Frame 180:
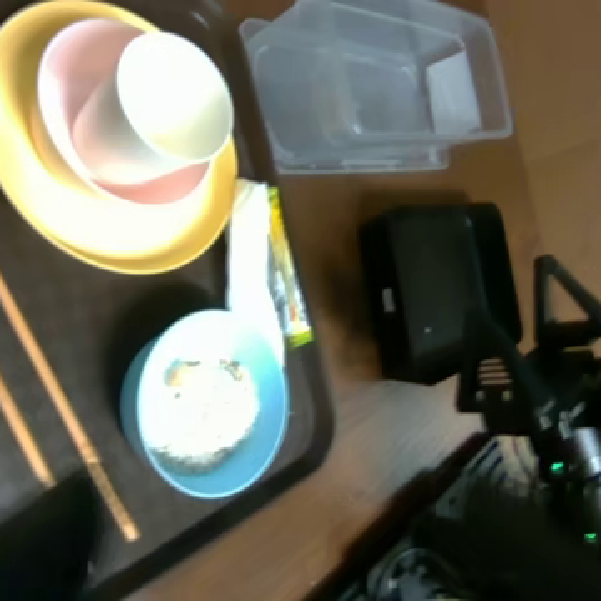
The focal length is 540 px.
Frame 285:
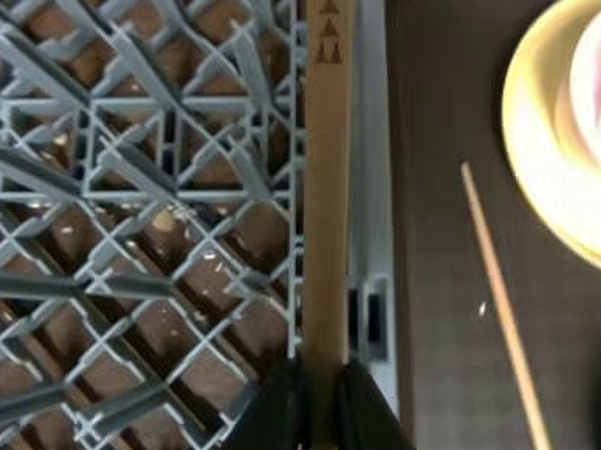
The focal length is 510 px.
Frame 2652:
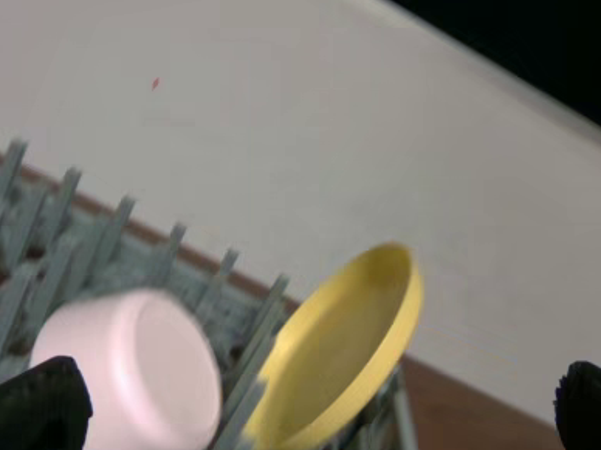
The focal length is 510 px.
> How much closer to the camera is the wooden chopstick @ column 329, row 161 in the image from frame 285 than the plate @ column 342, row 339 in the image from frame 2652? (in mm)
309
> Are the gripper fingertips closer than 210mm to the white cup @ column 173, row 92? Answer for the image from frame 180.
Nope
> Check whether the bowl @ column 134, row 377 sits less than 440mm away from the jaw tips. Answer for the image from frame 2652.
Yep
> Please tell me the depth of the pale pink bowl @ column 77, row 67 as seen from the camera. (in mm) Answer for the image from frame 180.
321
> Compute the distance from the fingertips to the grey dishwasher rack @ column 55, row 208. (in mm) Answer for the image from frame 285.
243
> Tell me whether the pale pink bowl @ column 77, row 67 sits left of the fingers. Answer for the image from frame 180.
Yep
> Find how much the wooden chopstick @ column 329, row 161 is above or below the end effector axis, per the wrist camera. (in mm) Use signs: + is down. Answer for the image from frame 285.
-41
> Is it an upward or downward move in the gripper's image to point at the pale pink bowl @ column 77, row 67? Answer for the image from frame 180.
up
